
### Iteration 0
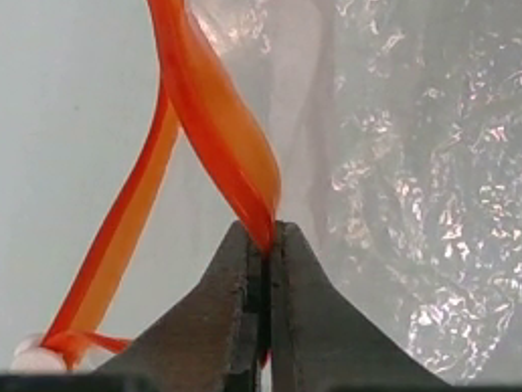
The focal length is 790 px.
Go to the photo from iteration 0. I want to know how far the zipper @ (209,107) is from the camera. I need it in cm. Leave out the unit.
9.9

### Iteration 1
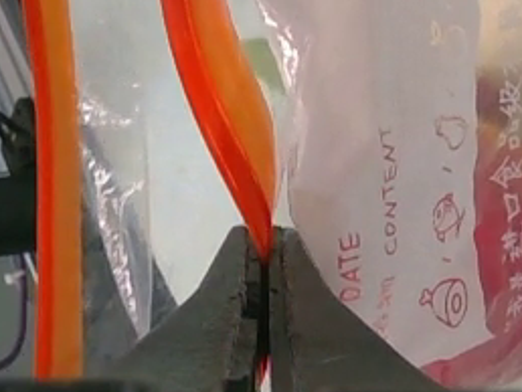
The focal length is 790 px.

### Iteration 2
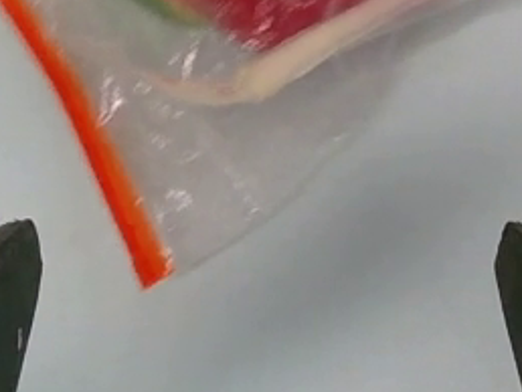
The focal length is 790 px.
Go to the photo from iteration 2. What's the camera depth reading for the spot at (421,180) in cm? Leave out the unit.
32.8
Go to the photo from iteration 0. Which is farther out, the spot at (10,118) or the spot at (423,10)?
spot at (10,118)
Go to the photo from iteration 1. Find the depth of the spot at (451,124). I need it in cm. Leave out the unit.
15.2
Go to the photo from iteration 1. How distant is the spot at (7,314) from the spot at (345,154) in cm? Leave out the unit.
67.9
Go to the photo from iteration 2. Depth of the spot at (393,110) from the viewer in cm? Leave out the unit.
32.8
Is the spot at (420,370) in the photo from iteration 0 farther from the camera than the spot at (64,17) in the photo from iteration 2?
no
